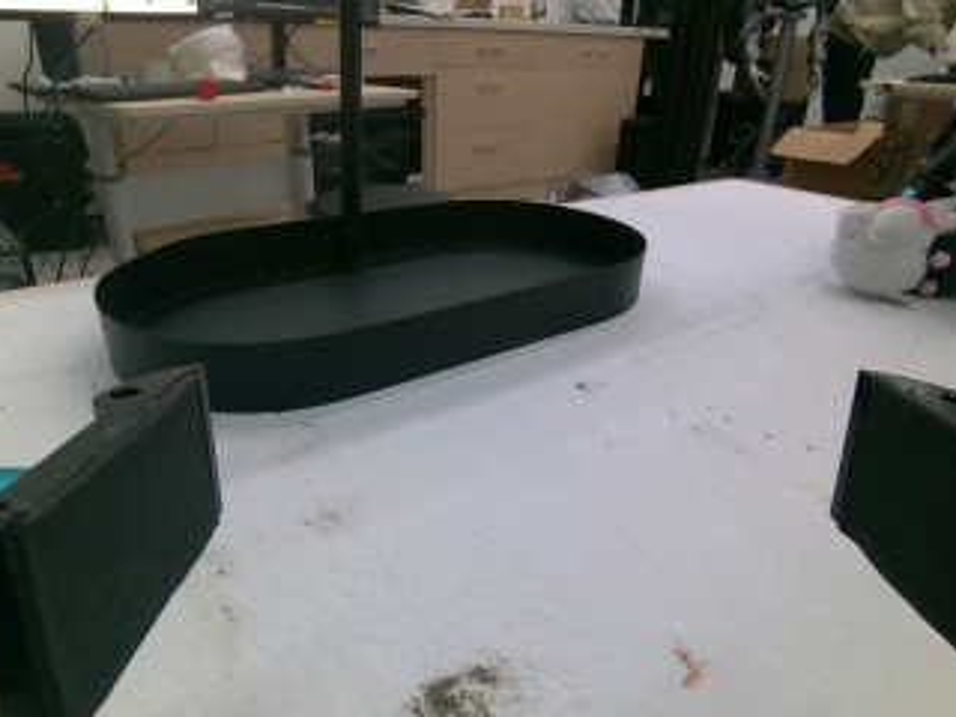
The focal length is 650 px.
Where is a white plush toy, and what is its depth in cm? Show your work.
Pixel: (885, 261)
Edge pixels: (909, 201), (909, 294)
Span in the image = 294 - 201 = 93 px
Actual span: about 5.3 cm
Depth = focal length * actual span / span in the image = 650 * 5.3 / 93 = 37.0 cm
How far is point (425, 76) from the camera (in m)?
2.708
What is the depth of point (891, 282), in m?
0.370
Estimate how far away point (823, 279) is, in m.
0.412
